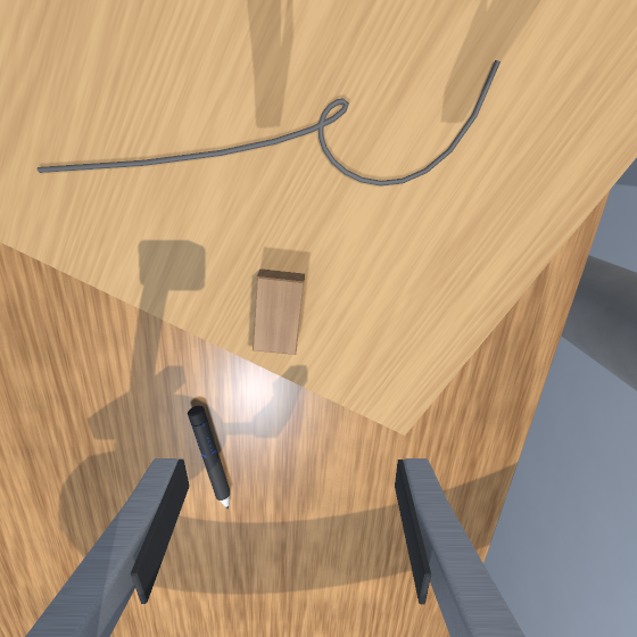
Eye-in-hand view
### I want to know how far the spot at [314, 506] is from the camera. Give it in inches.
Maybe 13.3 inches.

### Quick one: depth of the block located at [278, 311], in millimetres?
The depth is 242 millimetres.

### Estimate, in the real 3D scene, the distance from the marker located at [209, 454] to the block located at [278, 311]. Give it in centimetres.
About 13.5 centimetres.

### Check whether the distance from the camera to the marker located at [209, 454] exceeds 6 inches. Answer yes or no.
yes

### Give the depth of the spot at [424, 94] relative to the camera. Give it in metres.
0.213 metres, roughly.

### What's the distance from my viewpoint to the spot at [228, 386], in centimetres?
Somewhere near 28.6 centimetres.

